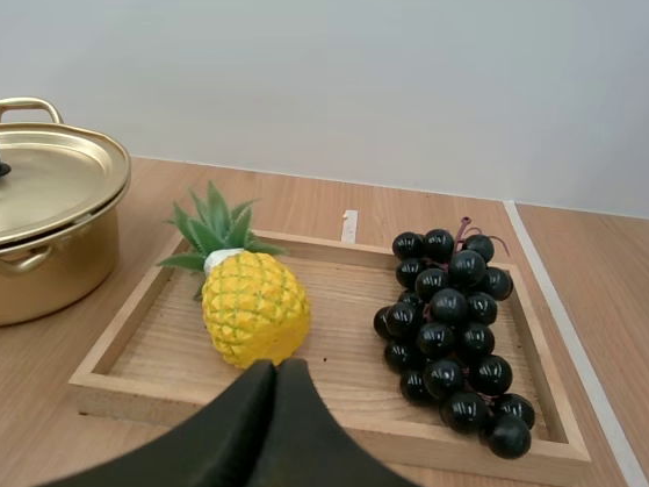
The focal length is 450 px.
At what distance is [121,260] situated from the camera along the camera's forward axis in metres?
0.345

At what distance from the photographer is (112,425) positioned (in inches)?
9.14

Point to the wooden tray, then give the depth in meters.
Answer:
(345, 408), 0.242 meters

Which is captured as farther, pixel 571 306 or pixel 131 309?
pixel 571 306

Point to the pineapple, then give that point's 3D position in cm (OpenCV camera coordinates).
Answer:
(256, 306), at (-3.4, 3.2, 22.6)

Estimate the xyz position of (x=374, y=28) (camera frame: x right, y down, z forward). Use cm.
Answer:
(4.4, -18.7, 39.6)

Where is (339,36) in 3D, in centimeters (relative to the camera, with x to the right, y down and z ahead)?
(1.3, -18.3, 40.3)

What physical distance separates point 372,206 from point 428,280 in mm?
191

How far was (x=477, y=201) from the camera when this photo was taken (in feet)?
1.541

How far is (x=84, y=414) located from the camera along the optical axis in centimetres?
23.6

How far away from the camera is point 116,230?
1.056 feet

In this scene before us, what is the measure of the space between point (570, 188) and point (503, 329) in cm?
23.6

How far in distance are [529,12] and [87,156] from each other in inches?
14.60

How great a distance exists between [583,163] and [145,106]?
0.443 metres

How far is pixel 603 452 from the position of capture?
23.9 centimetres

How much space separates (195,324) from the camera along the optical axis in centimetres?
28.5

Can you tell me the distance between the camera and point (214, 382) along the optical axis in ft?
0.817

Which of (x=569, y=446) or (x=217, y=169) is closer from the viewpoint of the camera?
(x=569, y=446)

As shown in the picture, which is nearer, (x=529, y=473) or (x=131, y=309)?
(x=529, y=473)
